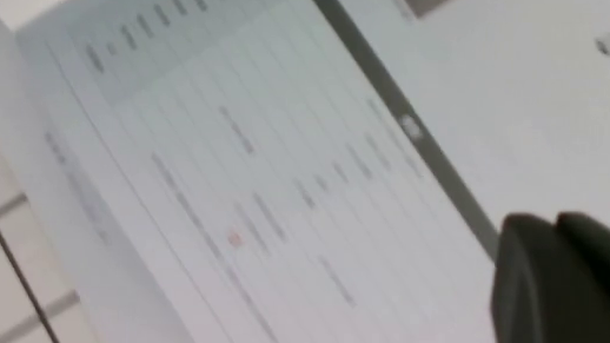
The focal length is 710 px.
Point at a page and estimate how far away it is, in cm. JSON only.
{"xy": [287, 218], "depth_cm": 27.5}
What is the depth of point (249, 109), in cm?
28.1
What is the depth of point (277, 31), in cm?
28.3
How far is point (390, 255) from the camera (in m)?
0.272
